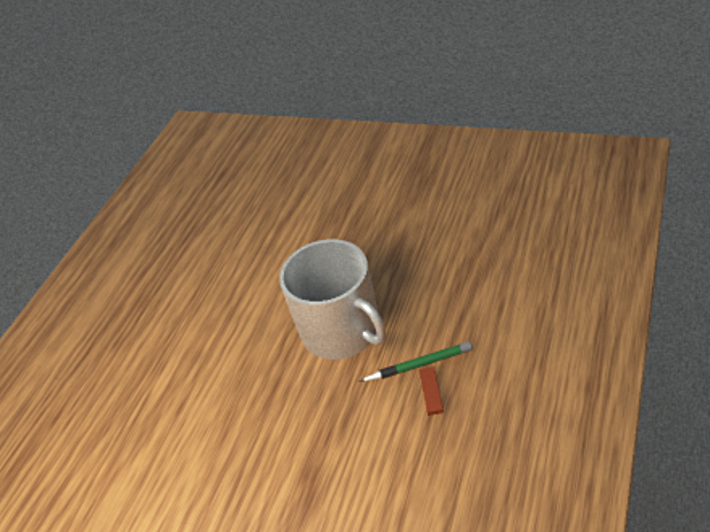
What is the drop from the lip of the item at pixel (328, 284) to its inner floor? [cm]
Approx. 9 centimetres
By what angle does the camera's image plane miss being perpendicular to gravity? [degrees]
Approx. 45°
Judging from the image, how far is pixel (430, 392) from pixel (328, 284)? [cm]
Approx. 19 centimetres
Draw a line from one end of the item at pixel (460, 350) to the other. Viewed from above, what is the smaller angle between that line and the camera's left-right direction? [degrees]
Approx. 14°
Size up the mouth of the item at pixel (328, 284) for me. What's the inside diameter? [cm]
Approx. 9 centimetres
